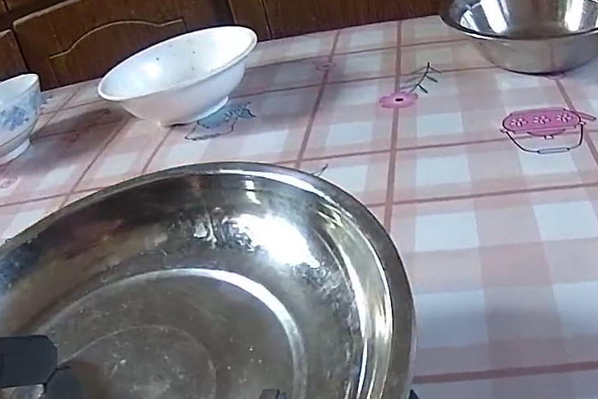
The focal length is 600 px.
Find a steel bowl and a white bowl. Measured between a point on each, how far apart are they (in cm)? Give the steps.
Steel bowl: at (553, 43), depth ~ 41.9 cm
White bowl: at (197, 79), depth ~ 46.0 cm
Gap across the image ~ 28.1 cm
Depth gap = 46.0 - 41.9 = 4.1 cm
Total distance = sqrt(gap across the image**2 + depth gap**2) = sqrt(28.1**2 + 4.1**2) = 28.4 cm
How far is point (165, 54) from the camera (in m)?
0.564
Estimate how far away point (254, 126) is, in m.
0.482
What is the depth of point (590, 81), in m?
0.428
